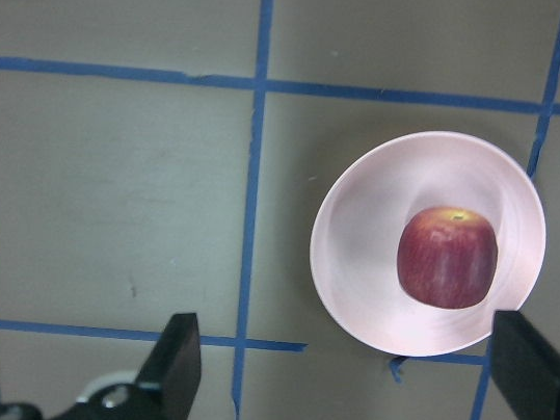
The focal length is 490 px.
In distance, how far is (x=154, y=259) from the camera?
1.490ft

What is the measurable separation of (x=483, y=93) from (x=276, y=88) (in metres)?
0.173

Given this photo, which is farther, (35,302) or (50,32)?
(35,302)

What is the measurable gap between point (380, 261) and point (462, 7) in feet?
0.733

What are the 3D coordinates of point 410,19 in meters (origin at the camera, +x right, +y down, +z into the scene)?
(0.105, -0.153, 0.383)

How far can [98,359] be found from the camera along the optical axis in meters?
0.487

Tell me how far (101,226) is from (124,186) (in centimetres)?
4.4

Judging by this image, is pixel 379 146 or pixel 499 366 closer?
pixel 499 366

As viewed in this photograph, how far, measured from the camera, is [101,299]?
46.8 cm

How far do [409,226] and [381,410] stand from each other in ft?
0.707

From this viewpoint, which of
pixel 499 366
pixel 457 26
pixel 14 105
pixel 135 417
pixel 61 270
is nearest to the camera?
pixel 135 417

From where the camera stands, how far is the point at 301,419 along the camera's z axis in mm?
496

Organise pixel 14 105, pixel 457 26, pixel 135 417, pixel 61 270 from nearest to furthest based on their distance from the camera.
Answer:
pixel 135 417
pixel 457 26
pixel 14 105
pixel 61 270

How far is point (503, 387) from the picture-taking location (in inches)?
5.09

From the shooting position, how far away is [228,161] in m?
0.425

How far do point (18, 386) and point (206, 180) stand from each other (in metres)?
0.290

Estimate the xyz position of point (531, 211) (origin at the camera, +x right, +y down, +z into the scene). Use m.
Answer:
(0.213, 0.001, 0.400)

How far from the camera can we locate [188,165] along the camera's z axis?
42.7 cm

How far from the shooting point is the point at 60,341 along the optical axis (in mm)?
484

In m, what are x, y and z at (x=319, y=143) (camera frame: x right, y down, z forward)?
(0.034, -0.057, 0.416)

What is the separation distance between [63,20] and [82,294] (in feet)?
0.794

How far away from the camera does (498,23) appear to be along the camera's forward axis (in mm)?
380

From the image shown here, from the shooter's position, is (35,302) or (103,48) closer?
(103,48)
